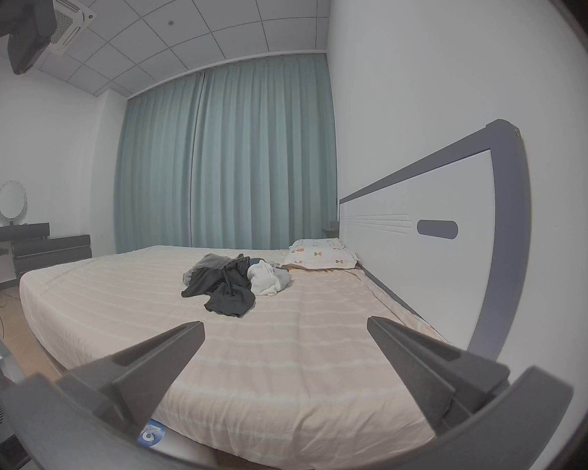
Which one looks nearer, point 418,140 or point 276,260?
point 418,140

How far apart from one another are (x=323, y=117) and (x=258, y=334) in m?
2.156

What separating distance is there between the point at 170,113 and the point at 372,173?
273.2 cm

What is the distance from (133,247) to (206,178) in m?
1.604

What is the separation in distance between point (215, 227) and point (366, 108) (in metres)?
1.835

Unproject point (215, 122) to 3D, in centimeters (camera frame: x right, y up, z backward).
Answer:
(-94.3, 138.7, -184.5)

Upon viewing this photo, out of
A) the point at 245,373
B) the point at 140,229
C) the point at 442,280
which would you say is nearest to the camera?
the point at 245,373

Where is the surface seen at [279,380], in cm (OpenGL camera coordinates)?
(-2.3, -26.5, -27.0)

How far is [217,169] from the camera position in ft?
6.186

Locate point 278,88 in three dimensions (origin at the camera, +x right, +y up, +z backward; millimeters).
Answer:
(-160, 1774, -1785)

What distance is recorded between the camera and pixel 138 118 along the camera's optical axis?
6.206 ft

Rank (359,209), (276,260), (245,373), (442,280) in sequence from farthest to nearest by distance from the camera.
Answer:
(276,260)
(359,209)
(442,280)
(245,373)

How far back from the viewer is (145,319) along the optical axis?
0.400m

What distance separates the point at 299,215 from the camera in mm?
1953

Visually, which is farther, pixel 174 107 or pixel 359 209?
pixel 174 107

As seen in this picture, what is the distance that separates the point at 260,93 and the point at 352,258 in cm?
216.0

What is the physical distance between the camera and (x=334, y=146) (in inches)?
72.36

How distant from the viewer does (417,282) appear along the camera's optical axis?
0.448 meters

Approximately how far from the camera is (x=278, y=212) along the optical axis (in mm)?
1916

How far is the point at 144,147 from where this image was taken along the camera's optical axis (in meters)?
1.917

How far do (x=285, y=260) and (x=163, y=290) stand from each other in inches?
25.44

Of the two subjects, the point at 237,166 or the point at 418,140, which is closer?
the point at 418,140

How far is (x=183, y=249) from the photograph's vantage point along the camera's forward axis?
158.9cm
